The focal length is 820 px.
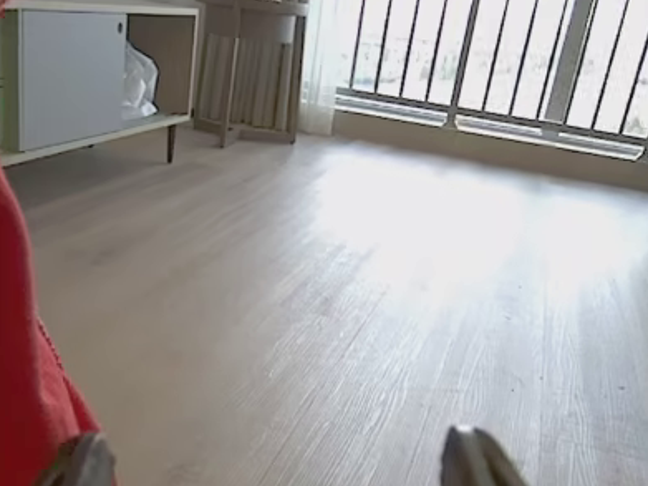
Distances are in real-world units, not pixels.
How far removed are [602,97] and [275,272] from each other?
2.218 m

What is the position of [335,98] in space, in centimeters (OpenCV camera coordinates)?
(4.4, -60.3, 355.6)

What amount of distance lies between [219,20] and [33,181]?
1.155 m

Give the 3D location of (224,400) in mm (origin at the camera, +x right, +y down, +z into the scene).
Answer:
(-151, 239, 1222)

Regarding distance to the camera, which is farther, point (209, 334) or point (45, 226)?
point (45, 226)

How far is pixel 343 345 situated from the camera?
148.0cm

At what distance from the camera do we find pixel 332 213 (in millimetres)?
2349

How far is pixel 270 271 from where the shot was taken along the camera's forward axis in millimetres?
1803

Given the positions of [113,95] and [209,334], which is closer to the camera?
[209,334]

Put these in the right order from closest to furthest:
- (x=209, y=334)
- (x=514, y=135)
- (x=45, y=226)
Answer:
(x=209, y=334)
(x=45, y=226)
(x=514, y=135)

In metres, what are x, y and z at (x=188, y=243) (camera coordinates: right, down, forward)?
(-0.317, 0.001, 1.906)

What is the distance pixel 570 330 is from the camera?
1.702 metres

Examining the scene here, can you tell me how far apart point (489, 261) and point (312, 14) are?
158.5 centimetres

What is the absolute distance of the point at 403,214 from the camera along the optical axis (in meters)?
2.420

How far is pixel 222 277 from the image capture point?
1719 mm

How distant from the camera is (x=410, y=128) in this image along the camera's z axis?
3.492 metres

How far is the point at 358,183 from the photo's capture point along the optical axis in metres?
2.720

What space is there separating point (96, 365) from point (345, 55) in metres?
2.628

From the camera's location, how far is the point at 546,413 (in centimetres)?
132.8

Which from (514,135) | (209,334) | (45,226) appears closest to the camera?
(209,334)

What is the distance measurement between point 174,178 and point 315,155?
2.336ft

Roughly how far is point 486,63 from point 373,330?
2317 mm

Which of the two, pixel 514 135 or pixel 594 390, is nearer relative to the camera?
pixel 594 390
